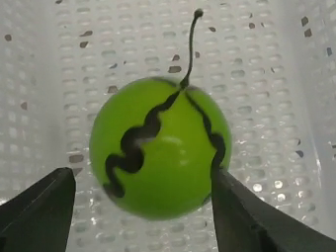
Is the green ball at (159,148) still farther away than 1 cm along the line the tool tip is pointing?
Answer: yes
Is my end effector aligned on the green ball at (159,148) inside 1 cm?
Answer: no
